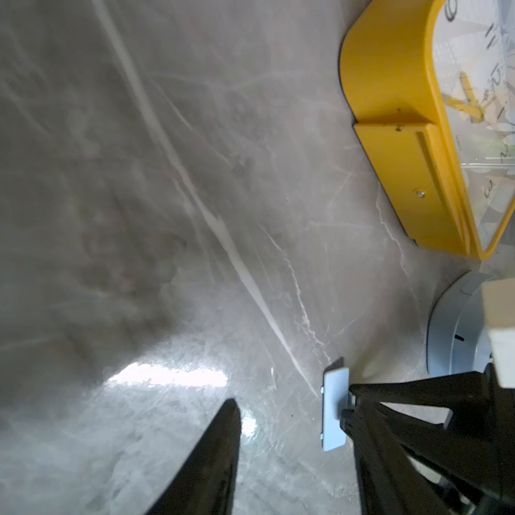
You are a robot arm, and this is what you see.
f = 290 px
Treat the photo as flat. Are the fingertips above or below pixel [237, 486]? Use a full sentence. The fingertips appear above pixel [237, 486] in the photo.
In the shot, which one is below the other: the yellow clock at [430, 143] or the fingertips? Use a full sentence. In the shot, the fingertips are below the yellow clock at [430, 143].
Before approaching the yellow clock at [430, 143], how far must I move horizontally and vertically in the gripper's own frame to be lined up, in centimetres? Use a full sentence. To center the yellow clock at [430, 143] on the tool axis, the gripper moves 5.5 cm right and 7.3 cm up.
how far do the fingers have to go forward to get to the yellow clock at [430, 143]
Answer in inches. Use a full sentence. The approach-axis offset between the TCP and the yellow clock at [430, 143] is 2.4 in.
